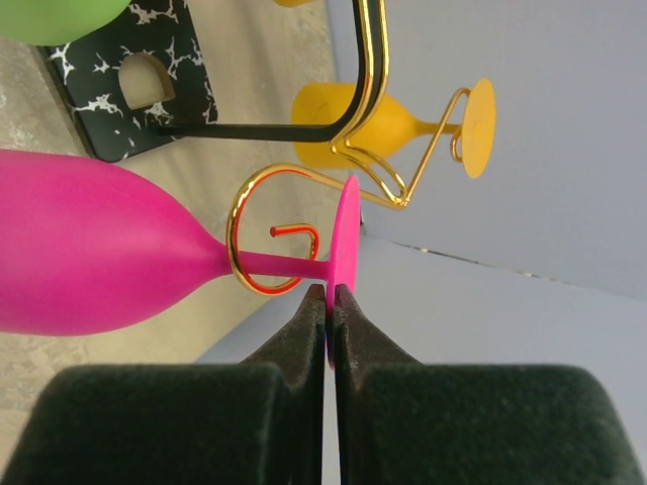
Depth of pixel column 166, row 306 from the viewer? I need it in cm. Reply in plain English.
The camera is separated from pixel column 166, row 306 by 16.8 cm.

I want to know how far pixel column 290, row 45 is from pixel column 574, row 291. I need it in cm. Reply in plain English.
Between pixel column 290, row 45 and pixel column 574, row 291, the distance is 52.4 cm.

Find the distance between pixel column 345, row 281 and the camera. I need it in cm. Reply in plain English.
The distance between the lens and pixel column 345, row 281 is 16.2 cm.

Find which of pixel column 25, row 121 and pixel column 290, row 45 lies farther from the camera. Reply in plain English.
For pixel column 25, row 121 versus pixel column 290, row 45, the deeper object is pixel column 290, row 45.

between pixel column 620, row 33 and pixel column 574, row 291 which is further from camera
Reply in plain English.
When pixel column 620, row 33 and pixel column 574, row 291 are compared by camera distance, the farther is pixel column 574, row 291.

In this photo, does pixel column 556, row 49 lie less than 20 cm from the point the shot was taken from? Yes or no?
No.

